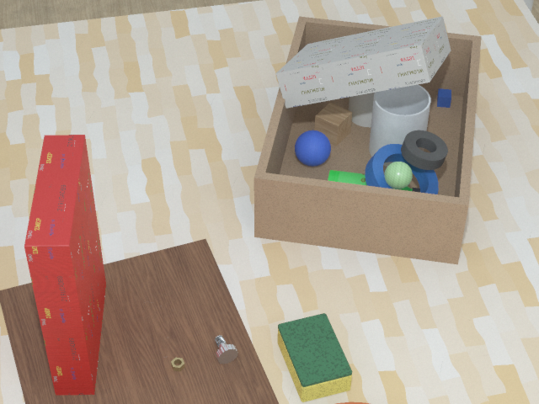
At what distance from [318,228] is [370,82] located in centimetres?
22.9

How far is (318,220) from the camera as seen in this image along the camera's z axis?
5.282ft

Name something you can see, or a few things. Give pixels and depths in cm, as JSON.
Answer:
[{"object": "box", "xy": [66, 263], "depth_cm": 127.5}]

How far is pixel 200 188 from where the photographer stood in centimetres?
173.3

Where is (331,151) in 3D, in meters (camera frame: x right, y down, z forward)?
(0.099, -0.080, 1.792)

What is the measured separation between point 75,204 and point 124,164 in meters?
0.471

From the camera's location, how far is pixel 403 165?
5.231 ft

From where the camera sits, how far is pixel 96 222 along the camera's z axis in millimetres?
1488

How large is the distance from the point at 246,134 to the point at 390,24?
402 millimetres

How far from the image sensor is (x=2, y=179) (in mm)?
1744

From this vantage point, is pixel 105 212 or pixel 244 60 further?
pixel 244 60

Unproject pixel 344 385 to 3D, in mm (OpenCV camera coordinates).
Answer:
(97, 236, 1446)

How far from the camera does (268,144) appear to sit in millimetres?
1626

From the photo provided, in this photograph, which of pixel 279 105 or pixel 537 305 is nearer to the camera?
pixel 537 305

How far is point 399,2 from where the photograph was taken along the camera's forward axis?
2.099 meters

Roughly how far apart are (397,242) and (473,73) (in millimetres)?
323

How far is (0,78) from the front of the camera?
192.6 cm
